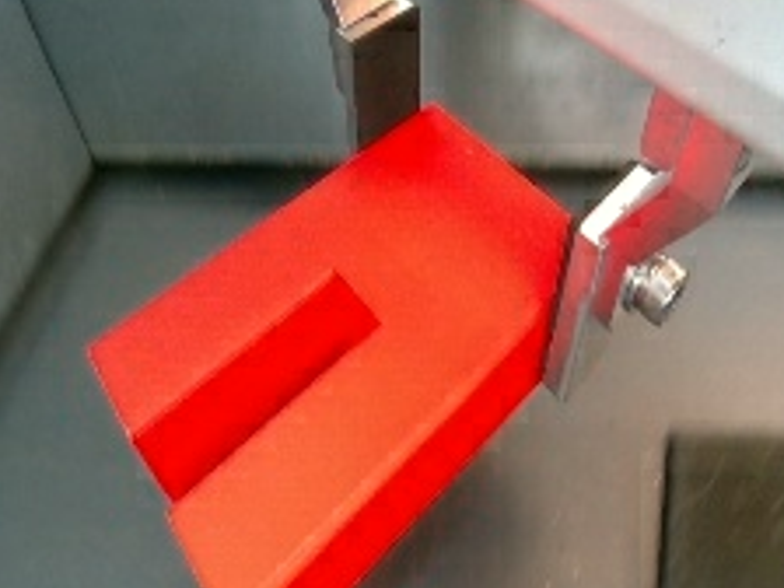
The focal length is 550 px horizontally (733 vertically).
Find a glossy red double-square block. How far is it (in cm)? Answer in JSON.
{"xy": [292, 407], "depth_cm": 11.7}
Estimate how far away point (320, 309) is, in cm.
13.6
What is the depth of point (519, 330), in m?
0.128
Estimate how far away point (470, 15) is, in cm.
22.3
